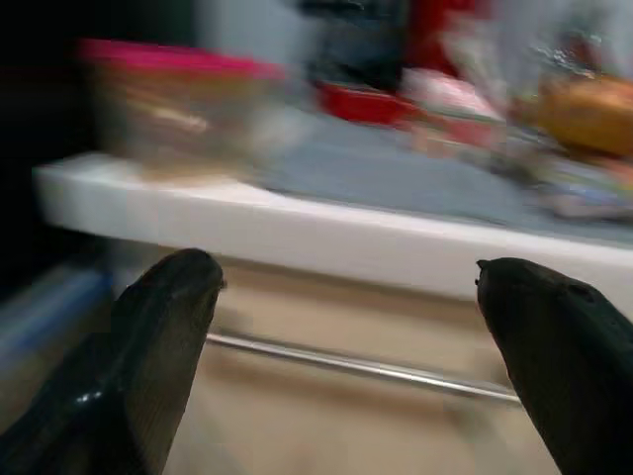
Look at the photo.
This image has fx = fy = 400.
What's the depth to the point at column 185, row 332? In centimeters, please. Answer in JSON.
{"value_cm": 7.8}
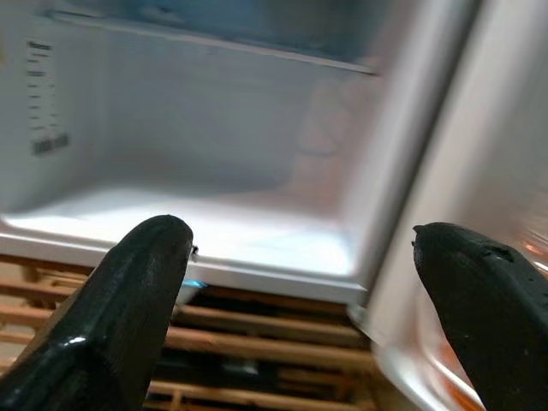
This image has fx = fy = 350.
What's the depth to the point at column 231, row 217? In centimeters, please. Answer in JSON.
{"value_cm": 41.0}
